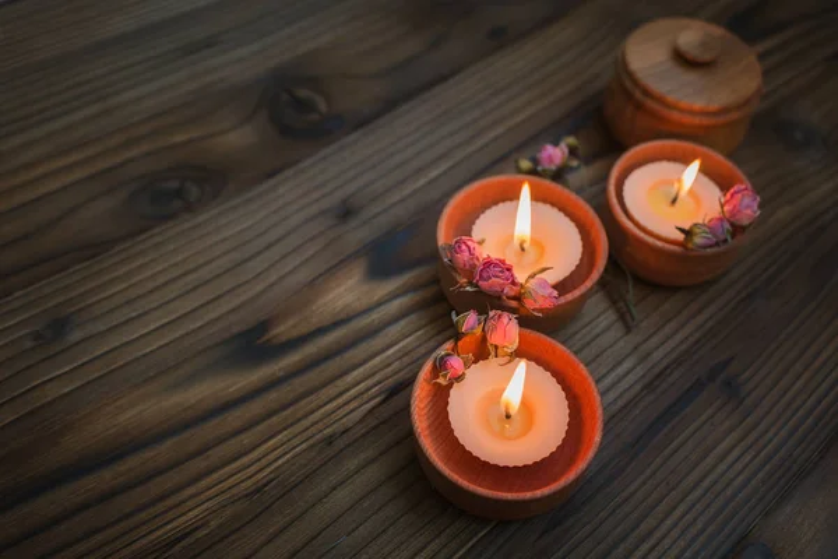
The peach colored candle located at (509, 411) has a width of 4.2cm.
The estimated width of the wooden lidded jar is 6.3cm.
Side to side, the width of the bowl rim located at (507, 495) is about 6.1cm.
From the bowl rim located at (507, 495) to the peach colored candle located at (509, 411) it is 3.6cm.
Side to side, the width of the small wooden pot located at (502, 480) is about 6.5cm.
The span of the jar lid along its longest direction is 5.7cm.
